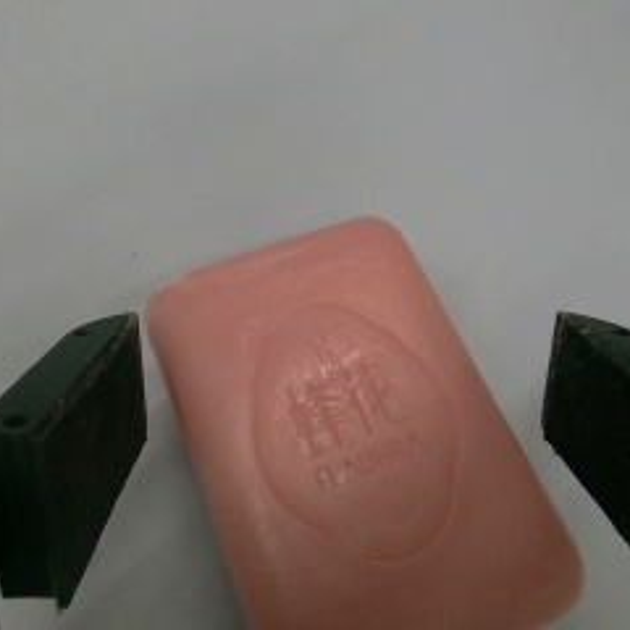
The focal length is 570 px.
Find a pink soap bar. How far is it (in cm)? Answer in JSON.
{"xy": [389, 521], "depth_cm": 8.7}
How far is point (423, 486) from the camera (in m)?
0.090
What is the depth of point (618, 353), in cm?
8.1
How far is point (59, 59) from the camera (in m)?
0.162
